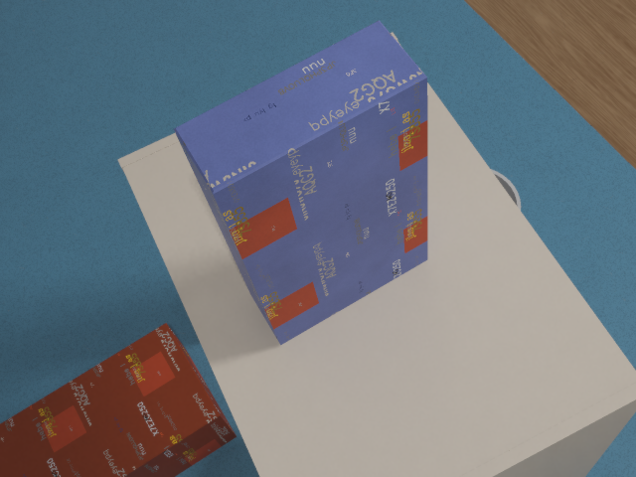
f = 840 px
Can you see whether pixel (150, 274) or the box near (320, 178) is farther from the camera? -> pixel (150, 274)
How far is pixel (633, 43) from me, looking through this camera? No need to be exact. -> around 66 inches
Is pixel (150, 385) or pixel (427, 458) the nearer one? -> pixel (427, 458)
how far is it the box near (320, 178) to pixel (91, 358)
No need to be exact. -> around 20 inches
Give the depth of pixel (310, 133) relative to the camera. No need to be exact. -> around 12 inches
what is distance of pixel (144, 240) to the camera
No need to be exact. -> around 32 inches
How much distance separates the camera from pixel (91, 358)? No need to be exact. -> around 30 inches
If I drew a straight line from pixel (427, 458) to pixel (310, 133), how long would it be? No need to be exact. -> around 7 inches
